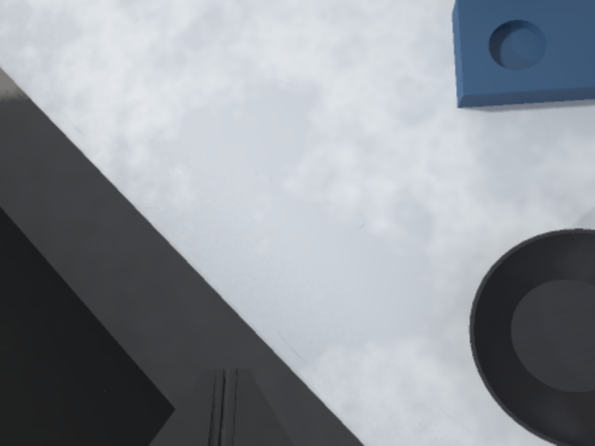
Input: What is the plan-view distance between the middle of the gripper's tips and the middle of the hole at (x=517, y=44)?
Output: 169 mm
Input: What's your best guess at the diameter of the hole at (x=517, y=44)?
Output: 25 mm
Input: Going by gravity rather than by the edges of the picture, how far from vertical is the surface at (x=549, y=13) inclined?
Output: 90 degrees
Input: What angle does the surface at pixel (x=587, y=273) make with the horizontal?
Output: 40 degrees
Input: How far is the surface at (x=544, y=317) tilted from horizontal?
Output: 0 degrees
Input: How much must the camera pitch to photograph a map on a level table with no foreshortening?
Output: 11 degrees
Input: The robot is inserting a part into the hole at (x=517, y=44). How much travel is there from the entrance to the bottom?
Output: 7 mm
